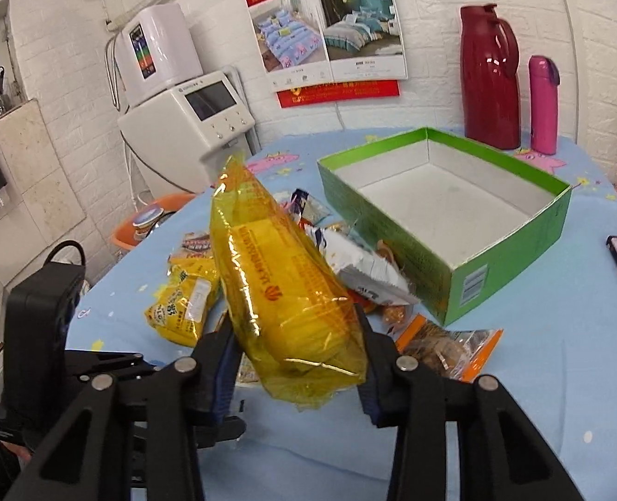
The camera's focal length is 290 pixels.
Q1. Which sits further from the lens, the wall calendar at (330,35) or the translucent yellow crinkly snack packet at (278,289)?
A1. The wall calendar, I'd say.

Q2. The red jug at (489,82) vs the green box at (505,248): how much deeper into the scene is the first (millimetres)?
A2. 200 mm farther.

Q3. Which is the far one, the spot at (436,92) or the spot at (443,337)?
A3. the spot at (436,92)

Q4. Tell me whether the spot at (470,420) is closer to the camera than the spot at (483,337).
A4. Yep

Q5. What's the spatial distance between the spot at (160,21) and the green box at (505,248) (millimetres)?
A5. Somewhere around 924 mm.

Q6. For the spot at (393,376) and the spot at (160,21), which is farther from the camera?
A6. The spot at (160,21), it's more distant.

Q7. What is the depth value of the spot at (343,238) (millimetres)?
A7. It's roughly 227 mm from the lens.

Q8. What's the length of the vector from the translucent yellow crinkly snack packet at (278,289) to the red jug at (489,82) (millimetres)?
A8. Estimated: 568 mm.

